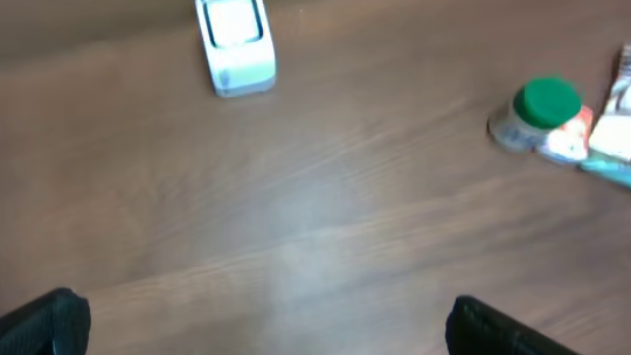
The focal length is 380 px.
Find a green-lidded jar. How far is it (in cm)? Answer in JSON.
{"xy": [547, 102], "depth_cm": 44.7}
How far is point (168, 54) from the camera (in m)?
0.578
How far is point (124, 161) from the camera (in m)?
0.520
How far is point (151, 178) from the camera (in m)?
0.512
